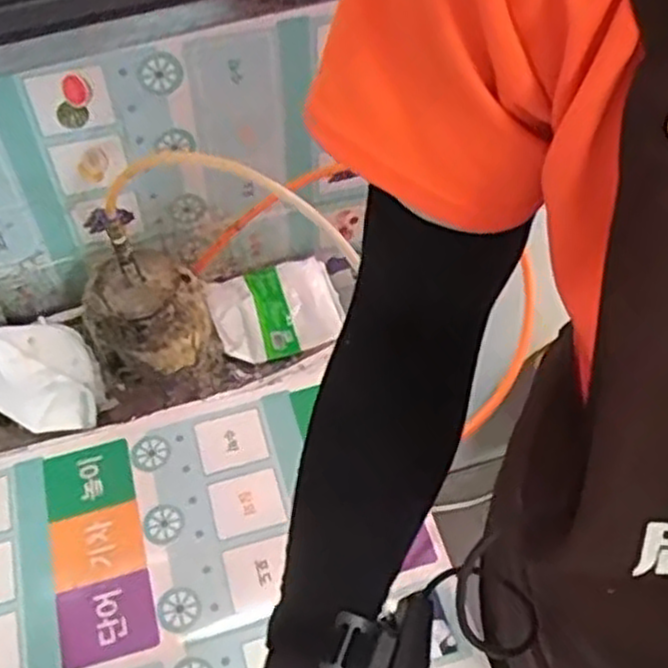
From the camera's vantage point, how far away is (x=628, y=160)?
264 mm

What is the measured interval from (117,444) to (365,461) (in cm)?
40.6

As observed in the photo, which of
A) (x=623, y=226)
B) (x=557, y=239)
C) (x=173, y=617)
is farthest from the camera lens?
(x=173, y=617)

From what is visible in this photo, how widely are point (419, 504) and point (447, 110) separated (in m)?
0.247

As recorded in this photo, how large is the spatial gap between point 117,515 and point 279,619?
1.132 ft

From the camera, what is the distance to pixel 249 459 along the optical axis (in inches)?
30.75

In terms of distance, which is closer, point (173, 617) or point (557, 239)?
point (557, 239)

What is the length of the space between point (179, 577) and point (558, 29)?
59.2 cm

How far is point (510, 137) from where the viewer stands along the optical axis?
31.3 cm

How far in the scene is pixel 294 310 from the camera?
89.1 centimetres

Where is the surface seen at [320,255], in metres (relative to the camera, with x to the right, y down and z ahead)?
(-0.017, -0.094, 0.964)

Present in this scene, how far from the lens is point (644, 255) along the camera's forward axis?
0.270 meters

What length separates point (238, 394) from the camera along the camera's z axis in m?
0.828

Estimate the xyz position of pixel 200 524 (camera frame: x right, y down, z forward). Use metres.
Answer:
(-0.127, 0.182, 0.740)

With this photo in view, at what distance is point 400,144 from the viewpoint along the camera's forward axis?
0.326m

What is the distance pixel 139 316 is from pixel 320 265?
254mm

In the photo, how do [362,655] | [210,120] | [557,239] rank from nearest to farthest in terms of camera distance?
[557,239], [362,655], [210,120]

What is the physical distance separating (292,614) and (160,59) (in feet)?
1.637

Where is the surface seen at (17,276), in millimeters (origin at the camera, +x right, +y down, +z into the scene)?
(-340, -60, 842)

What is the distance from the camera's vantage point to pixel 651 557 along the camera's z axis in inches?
13.54

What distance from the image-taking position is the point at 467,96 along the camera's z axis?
0.989ft

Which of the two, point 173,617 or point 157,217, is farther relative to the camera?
point 157,217

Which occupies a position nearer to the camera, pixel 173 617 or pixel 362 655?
pixel 362 655
